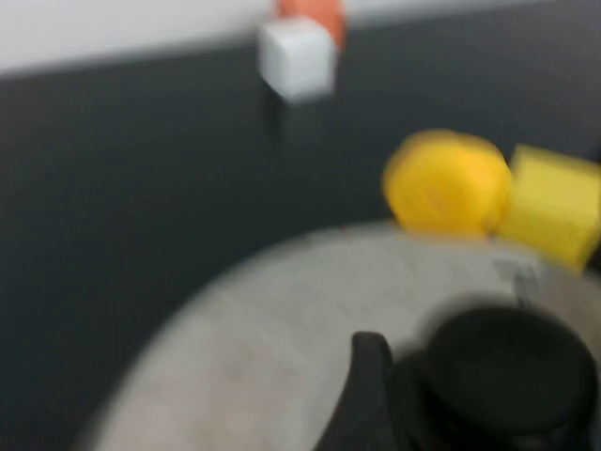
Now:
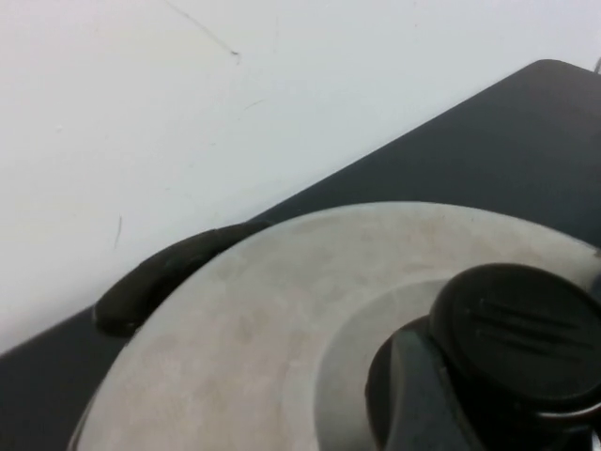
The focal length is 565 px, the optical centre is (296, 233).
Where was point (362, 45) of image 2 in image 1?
out of view
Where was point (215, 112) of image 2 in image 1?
out of view
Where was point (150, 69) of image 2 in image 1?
out of view
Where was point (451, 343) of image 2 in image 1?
on the gripper
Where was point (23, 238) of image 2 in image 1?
out of view
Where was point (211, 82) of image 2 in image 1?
out of view
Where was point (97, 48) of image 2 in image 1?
out of view
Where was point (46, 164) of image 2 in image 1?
out of view
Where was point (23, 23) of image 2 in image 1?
out of view
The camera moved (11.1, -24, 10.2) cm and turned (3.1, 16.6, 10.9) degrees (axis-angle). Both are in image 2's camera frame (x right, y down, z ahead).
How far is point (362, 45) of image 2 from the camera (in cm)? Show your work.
In image 1: out of view, so can't triangulate
Depth ≈ 44.4 cm
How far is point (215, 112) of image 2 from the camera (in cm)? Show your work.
In image 1: out of view, so can't triangulate
Depth ≈ 37.9 cm
